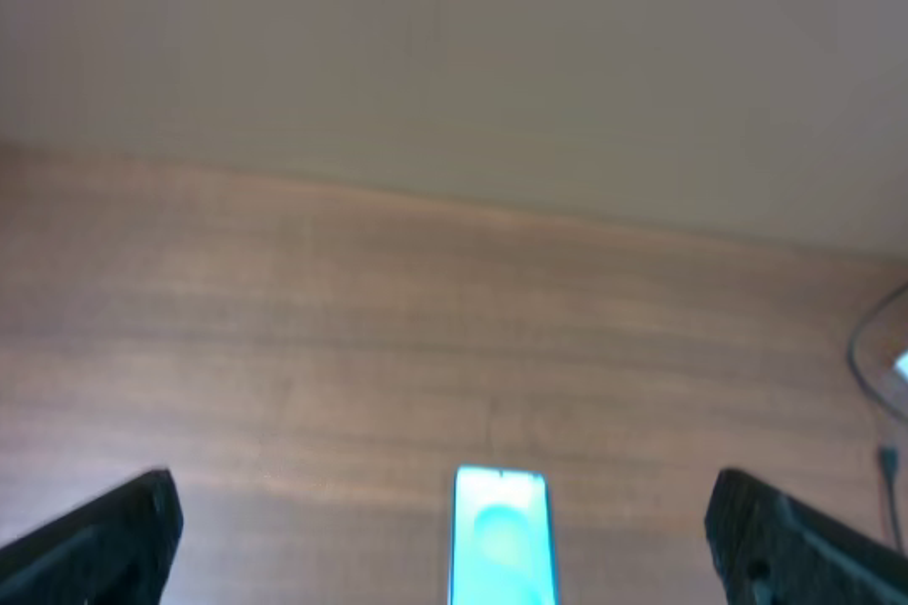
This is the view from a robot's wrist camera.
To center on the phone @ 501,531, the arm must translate right.
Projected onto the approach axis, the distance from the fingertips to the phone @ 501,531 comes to 19.5 cm.
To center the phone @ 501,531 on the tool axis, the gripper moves 3.7 cm right and 23.3 cm down.
